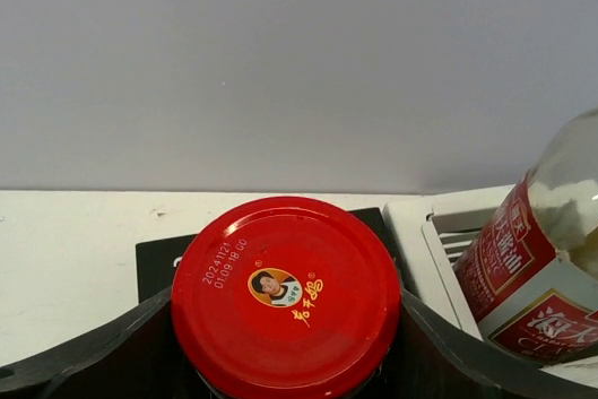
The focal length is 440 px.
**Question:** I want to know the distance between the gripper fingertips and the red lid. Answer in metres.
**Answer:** 0.025

